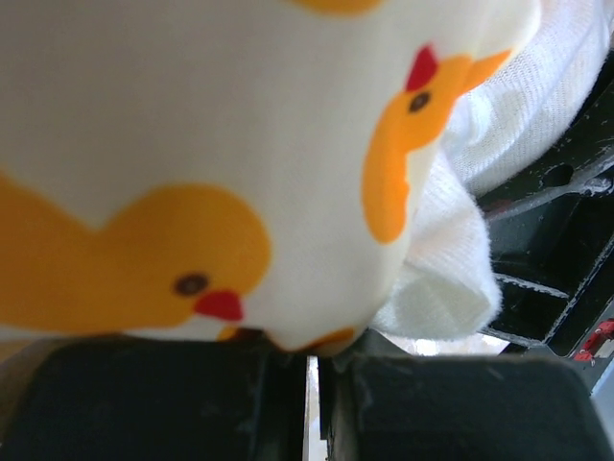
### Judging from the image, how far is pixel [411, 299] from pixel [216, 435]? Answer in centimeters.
around 6.4 cm

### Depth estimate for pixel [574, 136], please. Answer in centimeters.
around 11.7 cm

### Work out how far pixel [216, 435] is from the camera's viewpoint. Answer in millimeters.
around 29 mm

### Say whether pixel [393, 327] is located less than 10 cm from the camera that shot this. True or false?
true

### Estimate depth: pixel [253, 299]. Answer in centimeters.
around 6.4 cm

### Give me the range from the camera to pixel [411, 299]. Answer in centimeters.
around 8.6 cm

